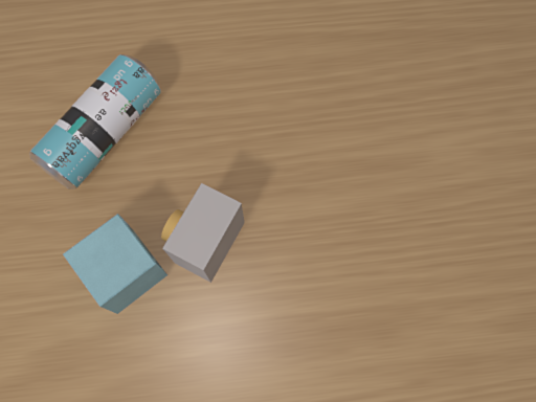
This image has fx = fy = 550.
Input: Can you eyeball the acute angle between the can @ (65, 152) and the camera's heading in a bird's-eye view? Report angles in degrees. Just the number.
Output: 37
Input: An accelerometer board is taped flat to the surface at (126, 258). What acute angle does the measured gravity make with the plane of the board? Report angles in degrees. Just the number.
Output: 90
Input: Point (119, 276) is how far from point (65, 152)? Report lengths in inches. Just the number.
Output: 5.1
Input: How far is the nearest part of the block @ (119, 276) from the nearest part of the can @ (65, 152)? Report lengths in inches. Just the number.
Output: 2.3
